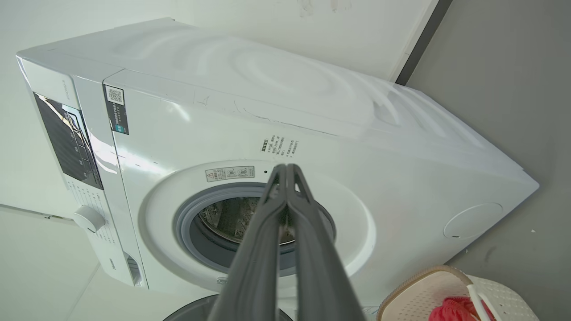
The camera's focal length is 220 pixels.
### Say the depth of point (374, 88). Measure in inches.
Around 24.3 in

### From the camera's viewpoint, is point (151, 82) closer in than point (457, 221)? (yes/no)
Yes

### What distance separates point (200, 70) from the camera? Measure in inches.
Around 14.1 in

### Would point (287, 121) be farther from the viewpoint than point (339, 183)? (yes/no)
No

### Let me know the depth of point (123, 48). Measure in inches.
Around 13.7 in

